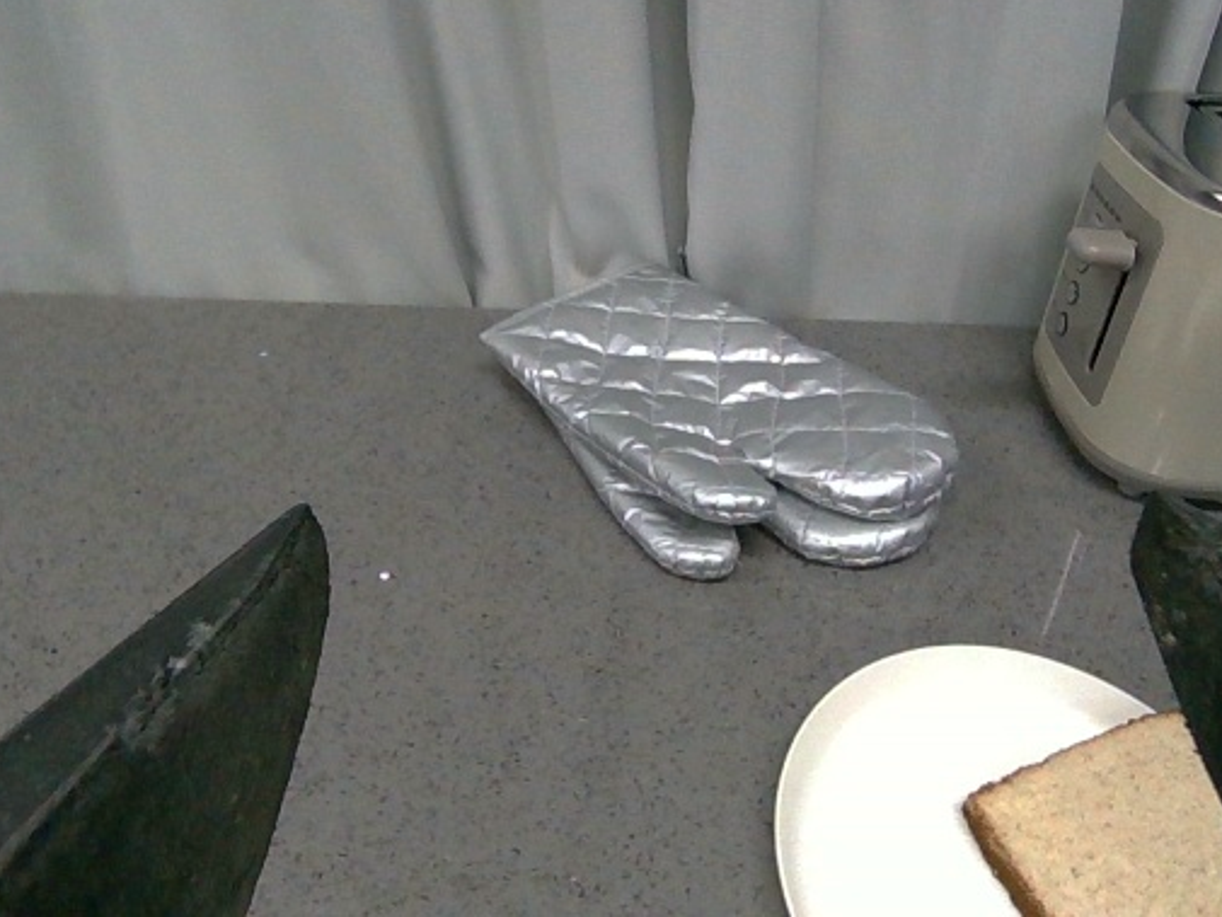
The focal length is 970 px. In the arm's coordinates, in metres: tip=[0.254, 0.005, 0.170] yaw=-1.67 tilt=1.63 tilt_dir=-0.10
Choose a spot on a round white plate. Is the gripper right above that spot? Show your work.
Round white plate: at (927, 724)
Spot straight below the gripper: below the picture
Offset right in the picture ≈ 0.124 m
Offset up in the picture ≈ 0.210 m
Picture right, in the arm's axes = (cos(yaw), sin(yaw)) = (cos(-1.67), sin(-1.67)) = (-0.099, -0.995)
Picture up, in the arm's axes = (-sin(yaw), cos(yaw)) = (0.995, -0.099)
Move = offset right × picture right + offset up × picture up = 0.124 × (-0.099, -0.995) + 0.210 × (0.995, -0.099) = (0.197, -0.144) m
New position = tip + move = (0.254, 0.005) + (0.197, -0.144) = (0.451, -0.139) m
Length of the move = √(0.197² + (-0.144)²) = 0.244 m
Lined up (within 0.02 m)? 0.244 ≥ 0.02, so no
